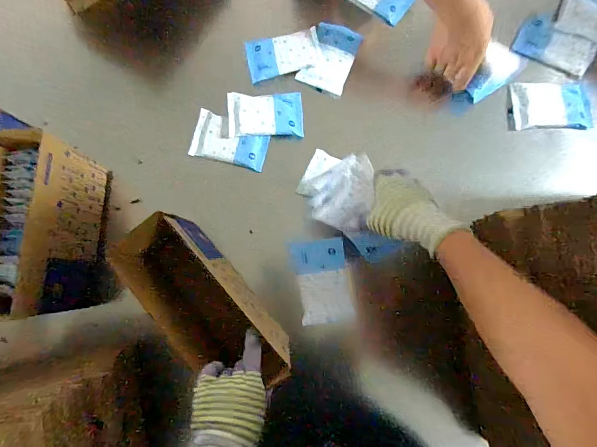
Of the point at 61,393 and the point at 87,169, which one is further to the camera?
the point at 87,169

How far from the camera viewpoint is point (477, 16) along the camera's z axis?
59.1cm

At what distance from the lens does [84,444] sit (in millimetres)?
341

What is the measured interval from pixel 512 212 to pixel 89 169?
0.625 m

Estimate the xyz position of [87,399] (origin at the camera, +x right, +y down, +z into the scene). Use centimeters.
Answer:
(-22.6, 18.8, 36.3)

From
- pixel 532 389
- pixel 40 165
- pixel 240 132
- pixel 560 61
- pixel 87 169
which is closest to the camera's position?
pixel 532 389

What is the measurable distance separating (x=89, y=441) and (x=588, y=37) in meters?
1.074

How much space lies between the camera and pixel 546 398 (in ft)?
1.042

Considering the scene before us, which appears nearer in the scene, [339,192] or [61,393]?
[61,393]

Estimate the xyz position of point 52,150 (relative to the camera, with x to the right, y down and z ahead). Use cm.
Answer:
(-34.7, -10.4, 46.1)

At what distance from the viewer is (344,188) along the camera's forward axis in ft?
1.621

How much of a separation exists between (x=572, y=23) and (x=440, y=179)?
0.392 m

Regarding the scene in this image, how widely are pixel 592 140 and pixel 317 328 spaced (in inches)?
32.87

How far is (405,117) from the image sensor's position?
853 mm

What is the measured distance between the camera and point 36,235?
1.459 feet

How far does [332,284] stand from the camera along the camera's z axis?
62.5 cm

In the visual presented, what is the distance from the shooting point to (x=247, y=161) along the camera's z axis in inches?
24.93

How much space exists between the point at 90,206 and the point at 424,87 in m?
0.689

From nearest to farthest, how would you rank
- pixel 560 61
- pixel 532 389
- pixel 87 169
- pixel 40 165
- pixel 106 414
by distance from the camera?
pixel 532 389 < pixel 106 414 < pixel 40 165 < pixel 87 169 < pixel 560 61

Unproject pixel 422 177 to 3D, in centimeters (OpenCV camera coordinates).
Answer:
(28.5, -11.2, 86.9)

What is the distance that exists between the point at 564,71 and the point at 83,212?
0.953m

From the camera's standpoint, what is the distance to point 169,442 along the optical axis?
416 mm

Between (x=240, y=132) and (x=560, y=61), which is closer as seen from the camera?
(x=240, y=132)
